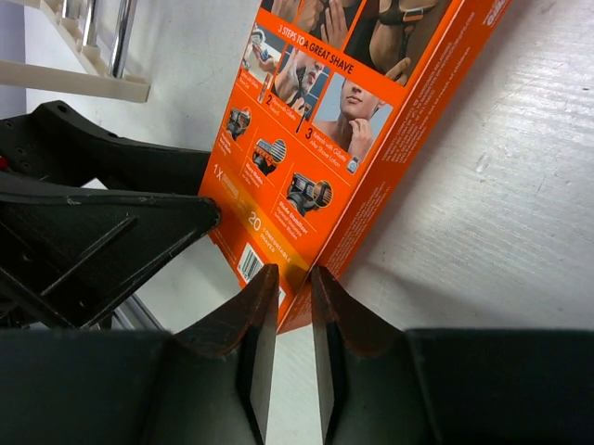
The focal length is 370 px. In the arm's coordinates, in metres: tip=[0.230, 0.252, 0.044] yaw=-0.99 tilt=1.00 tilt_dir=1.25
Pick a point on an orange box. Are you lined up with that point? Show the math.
Orange box: pixel (345, 83)
Where the gripper would land, going straight down: (291, 266)
Gap right in the image ~ 0.023 m
Gap up in the image ~ 0.070 m
Image right, in the arm's axes = (cos(yaw), sin(yaw)) = (cos(-0.99), sin(-0.99)) = (0.549, -0.836)
Image up, in the arm's axes = (-sin(yaw), cos(yaw)) = (0.836, 0.549)
Move = gap right * image right + gap up * image up = 0.023 * (0.549, -0.836) + 0.070 * (0.836, 0.549) = (0.071, 0.019) m
Target = tip + move = (0.230, 0.252) + (0.071, 0.019) = (0.301, 0.271) m
Length of the move = sqrt(0.071**2 + 0.019**2) = 0.073 m
Lined up (within 0.02 m)? 0.073 >= 0.02, so no
